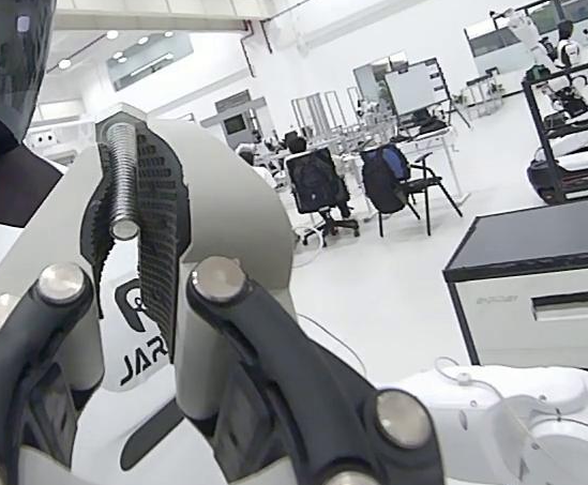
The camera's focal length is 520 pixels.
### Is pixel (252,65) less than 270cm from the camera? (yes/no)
no

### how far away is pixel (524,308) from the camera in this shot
approximately 94.0cm

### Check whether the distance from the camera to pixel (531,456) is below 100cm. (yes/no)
yes

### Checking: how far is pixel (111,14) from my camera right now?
approximately 514.6cm

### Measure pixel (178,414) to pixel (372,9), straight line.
approximately 663.9cm

